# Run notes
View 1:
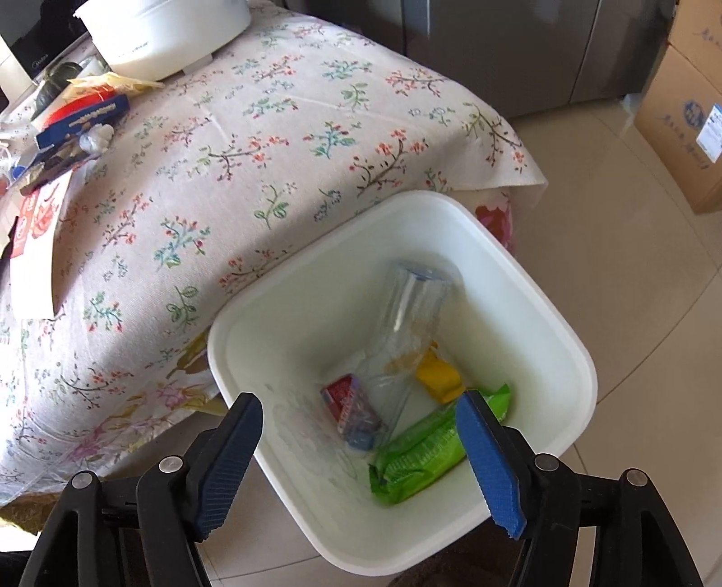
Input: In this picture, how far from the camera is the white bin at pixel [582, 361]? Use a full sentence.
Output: The white bin at pixel [582, 361] has a depth from the camera of 17.7 cm.
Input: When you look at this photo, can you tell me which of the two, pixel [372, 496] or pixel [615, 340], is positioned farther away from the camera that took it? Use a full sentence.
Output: Between pixel [372, 496] and pixel [615, 340], the one lying at greater depth is pixel [615, 340].
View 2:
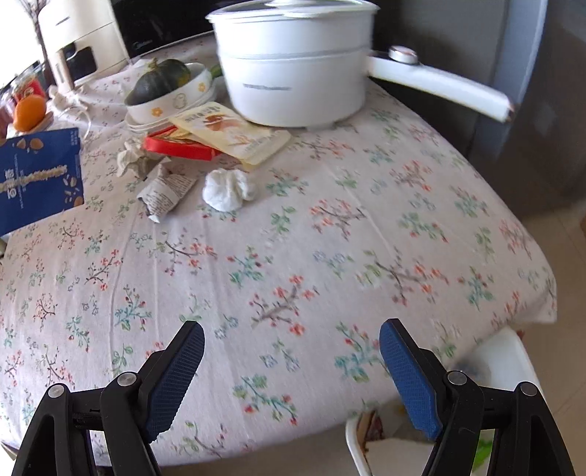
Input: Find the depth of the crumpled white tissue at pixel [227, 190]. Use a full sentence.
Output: From the lens, the crumpled white tissue at pixel [227, 190] is about 25.9 cm away.
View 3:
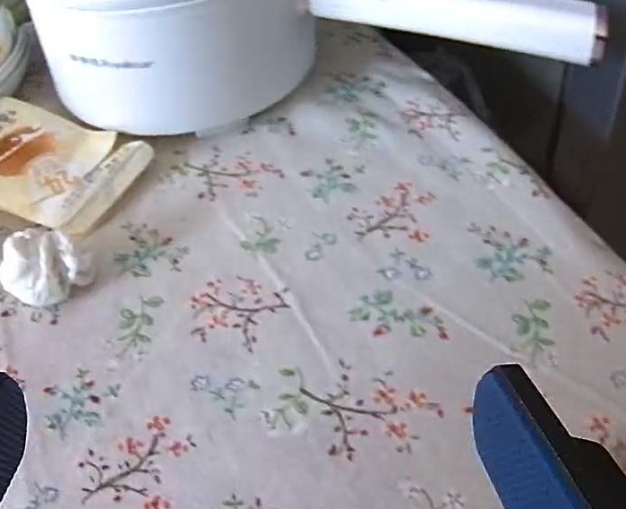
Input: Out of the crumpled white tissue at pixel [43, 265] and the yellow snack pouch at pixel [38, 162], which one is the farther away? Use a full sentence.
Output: Of the crumpled white tissue at pixel [43, 265] and the yellow snack pouch at pixel [38, 162], the one farther from the camera is the yellow snack pouch.
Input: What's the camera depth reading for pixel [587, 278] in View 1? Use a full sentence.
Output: Pixel [587, 278] in View 1 sits 43.6 cm from the camera.
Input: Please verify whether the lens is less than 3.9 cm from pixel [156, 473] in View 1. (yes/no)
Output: No.
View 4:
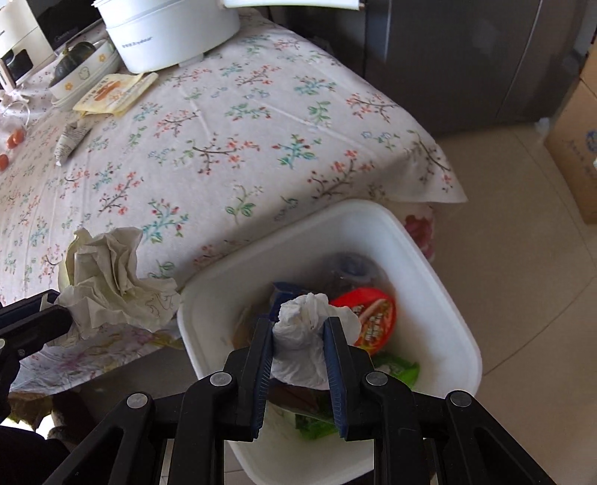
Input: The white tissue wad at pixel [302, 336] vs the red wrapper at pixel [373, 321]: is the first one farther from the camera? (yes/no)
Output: No.
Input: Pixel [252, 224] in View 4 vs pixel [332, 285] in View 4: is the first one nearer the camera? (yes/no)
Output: Yes.
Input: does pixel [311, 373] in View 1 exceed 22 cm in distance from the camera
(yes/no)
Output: Yes.
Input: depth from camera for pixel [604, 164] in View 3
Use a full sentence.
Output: From where the picture was taken, pixel [604, 164] in View 3 is about 48.2 cm away.
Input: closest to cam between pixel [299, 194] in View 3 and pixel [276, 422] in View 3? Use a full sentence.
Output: Of pixel [299, 194] in View 3 and pixel [276, 422] in View 3, the shallower in depth is pixel [276, 422] in View 3.
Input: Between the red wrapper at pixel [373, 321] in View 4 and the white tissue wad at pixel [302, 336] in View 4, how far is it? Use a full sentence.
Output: The direct distance between the white tissue wad at pixel [302, 336] in View 4 and the red wrapper at pixel [373, 321] in View 4 works out to 17.4 cm.
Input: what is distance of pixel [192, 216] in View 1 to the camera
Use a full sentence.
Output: Pixel [192, 216] in View 1 sits 18.9 cm from the camera.
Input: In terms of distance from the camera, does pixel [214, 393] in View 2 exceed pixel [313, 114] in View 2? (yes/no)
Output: No.
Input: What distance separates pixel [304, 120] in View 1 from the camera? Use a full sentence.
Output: From where the picture was taken, pixel [304, 120] in View 1 is about 20.7 cm away.
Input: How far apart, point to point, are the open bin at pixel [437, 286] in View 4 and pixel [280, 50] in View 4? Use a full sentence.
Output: The distance of the open bin at pixel [437, 286] in View 4 from pixel [280, 50] in View 4 is about 35.6 cm.
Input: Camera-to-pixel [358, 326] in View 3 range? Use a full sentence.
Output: The estimated depth of pixel [358, 326] in View 3 from the camera is 34.0 cm.
